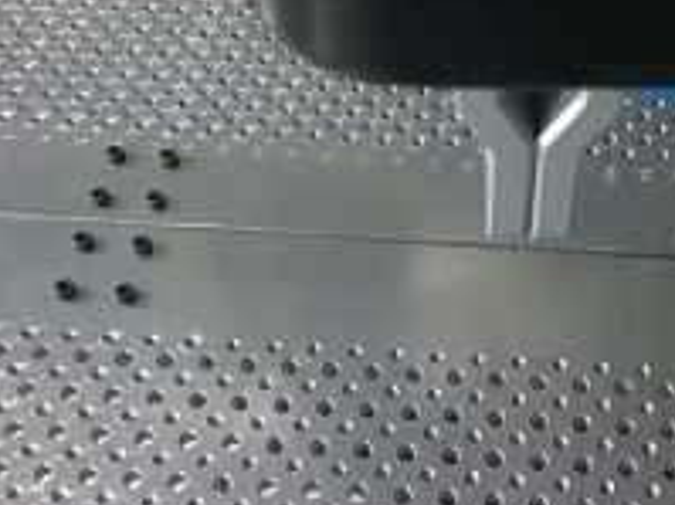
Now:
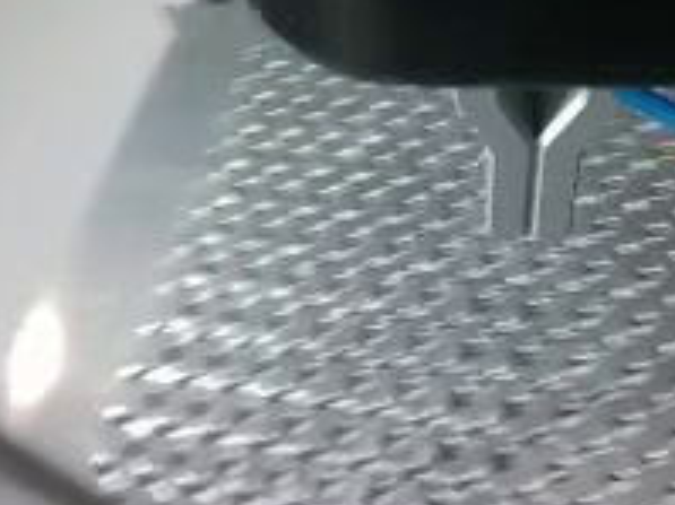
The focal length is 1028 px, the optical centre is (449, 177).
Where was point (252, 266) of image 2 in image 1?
out of view
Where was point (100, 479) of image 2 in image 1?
out of view
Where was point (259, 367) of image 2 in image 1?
out of view
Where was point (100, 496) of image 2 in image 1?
out of view
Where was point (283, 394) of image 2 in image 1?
out of view
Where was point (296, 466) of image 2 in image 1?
out of view
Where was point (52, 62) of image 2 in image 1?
out of view
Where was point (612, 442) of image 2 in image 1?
out of view
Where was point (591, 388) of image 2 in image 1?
out of view
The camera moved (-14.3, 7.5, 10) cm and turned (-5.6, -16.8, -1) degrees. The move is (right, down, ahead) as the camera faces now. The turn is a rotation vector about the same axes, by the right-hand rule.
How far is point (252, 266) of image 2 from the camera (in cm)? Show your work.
In image 1: out of view, so can't triangulate
Estimated depth ≈ 42.9 cm
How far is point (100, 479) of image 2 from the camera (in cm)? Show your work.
In image 1: out of view, so can't triangulate
Estimated depth ≈ 38.8 cm
